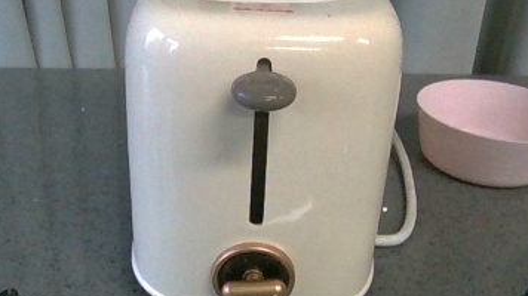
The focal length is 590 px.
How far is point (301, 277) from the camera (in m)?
0.281
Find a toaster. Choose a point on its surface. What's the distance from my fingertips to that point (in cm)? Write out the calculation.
Where the fingertips would meet: at (260, 295), depth ≈ 10.2 cm
Toaster: at (263, 89), depth ≈ 21.2 cm
Ahead = object depth - fingertip depth = 21.2 - 10.2 = 11.0 cm
Right of the fingertips ≈ 1.1 cm
Down from the fingertips ≈ -5.1 cm
Distance = √(ahead² + right² + down²) = √(11.0² + 1.1² + (-5.1)²) = 12.2 cm
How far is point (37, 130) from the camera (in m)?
0.520
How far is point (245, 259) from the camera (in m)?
0.271
